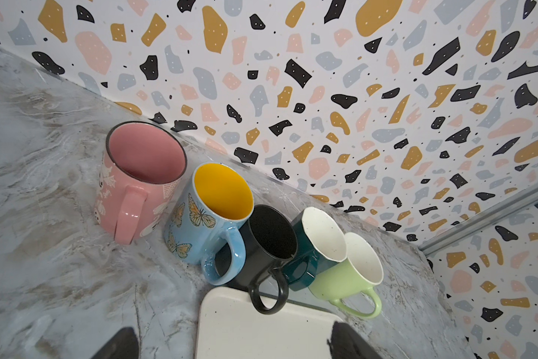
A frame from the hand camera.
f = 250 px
- the pink mug at 144,166 horizontal side vs hand: left
- Euclidean distance to the black mug at 266,232 from fingertips (inches): 11.2
- sensor-to-pink mug at 144,166 distance (inches): 12.7
